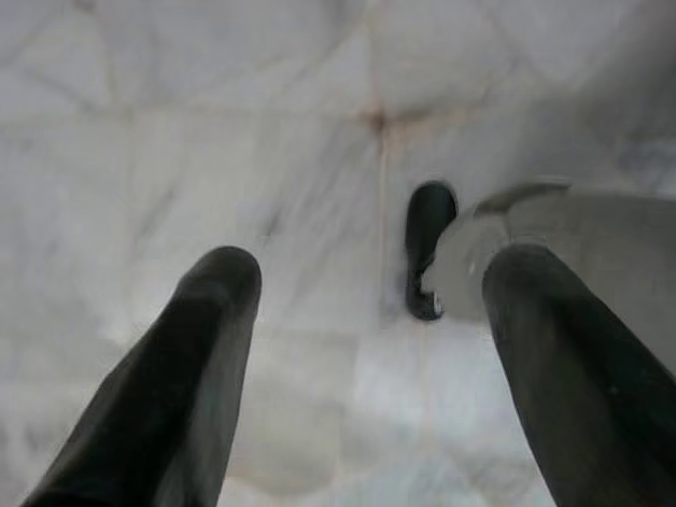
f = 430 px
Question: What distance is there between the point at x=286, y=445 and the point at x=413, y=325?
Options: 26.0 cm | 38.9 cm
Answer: 26.0 cm

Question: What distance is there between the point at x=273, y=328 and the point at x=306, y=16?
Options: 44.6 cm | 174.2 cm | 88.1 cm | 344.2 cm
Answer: 44.6 cm

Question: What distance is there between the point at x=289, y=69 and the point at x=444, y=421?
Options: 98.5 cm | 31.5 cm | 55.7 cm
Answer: 55.7 cm

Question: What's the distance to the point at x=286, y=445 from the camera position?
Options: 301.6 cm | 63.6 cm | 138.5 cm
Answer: 63.6 cm

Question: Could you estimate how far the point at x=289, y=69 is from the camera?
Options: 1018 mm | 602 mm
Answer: 602 mm

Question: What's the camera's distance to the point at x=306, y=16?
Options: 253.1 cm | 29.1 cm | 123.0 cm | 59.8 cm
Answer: 59.8 cm

